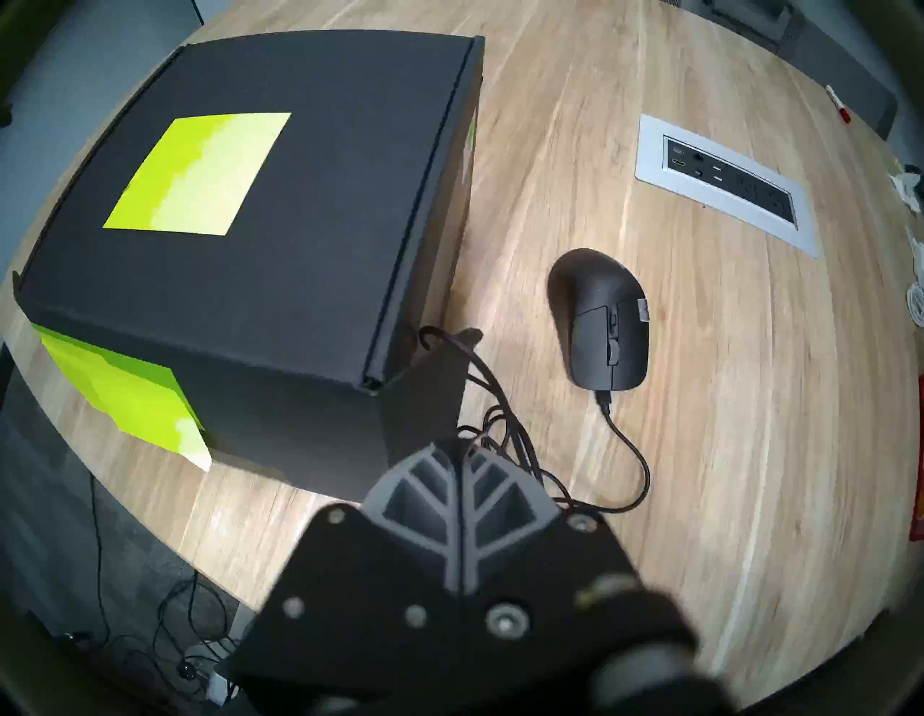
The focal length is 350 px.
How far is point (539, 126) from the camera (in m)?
0.365
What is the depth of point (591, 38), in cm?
44.1
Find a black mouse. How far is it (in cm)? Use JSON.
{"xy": [598, 304], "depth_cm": 25.1}
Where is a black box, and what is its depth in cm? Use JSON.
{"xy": [283, 322], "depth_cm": 11.9}
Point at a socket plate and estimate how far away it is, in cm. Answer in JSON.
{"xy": [749, 192], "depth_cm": 34.9}
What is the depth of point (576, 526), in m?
0.071
